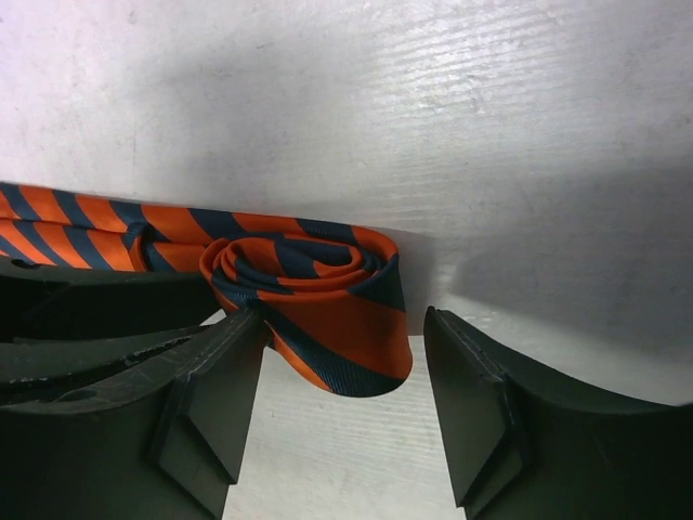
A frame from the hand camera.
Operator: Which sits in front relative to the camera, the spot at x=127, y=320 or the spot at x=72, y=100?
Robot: spot at x=127, y=320
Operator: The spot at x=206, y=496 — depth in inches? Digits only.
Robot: 3.8
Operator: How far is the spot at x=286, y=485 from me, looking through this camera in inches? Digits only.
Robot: 10.4
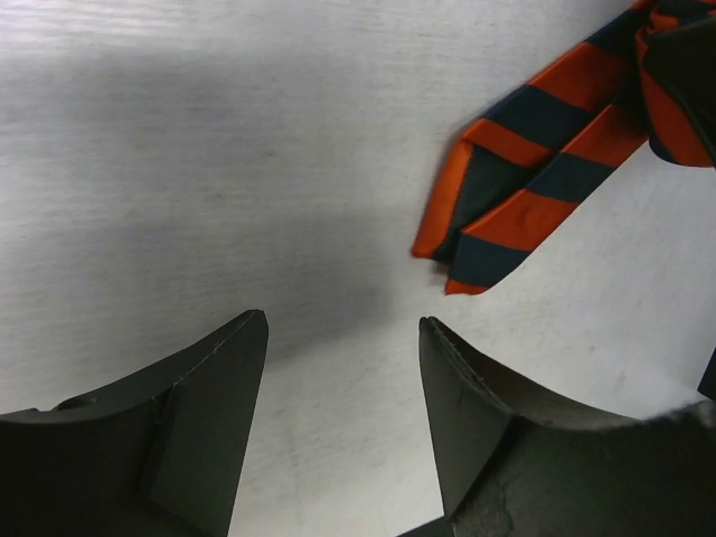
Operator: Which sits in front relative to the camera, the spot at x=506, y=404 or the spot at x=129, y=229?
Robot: spot at x=506, y=404
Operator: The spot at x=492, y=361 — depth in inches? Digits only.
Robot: 3.9
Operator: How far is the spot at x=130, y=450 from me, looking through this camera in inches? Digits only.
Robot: 2.5
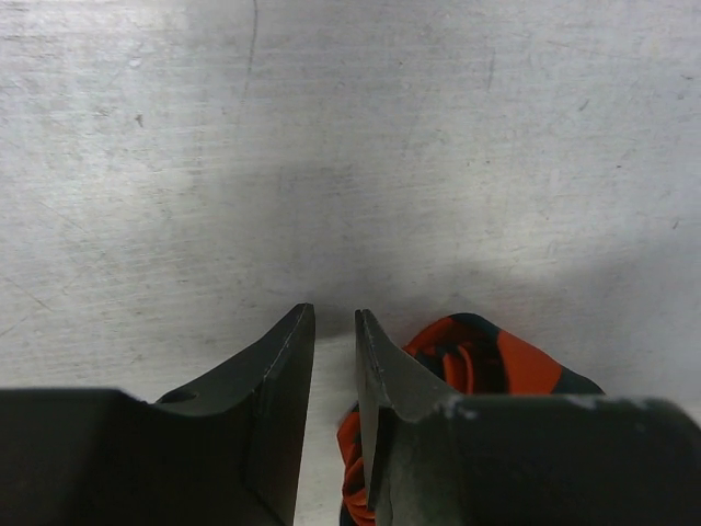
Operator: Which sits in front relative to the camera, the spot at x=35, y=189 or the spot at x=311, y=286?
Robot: spot at x=35, y=189
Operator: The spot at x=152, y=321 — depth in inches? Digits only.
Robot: 5.6
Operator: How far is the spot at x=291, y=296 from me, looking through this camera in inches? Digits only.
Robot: 5.8
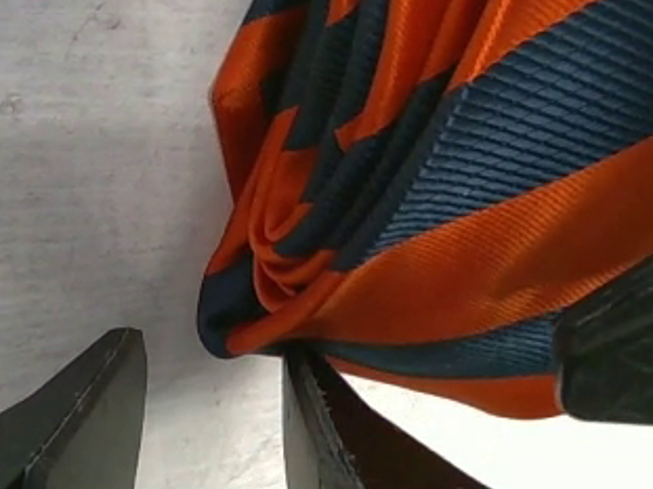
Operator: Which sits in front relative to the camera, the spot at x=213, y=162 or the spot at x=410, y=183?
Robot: spot at x=410, y=183
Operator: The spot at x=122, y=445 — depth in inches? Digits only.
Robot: 5.0
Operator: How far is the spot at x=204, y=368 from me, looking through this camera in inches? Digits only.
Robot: 6.4
